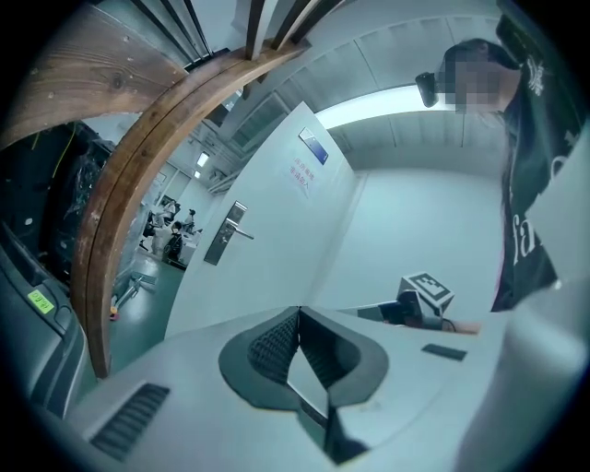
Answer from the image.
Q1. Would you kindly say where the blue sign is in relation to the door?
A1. The blue sign is on the upper part of the white door.

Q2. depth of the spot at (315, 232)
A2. 1065 millimetres

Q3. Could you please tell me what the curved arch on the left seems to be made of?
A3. The curved arch seems to be made of brown wood.

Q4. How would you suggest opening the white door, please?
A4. Turn the lever handle gently.

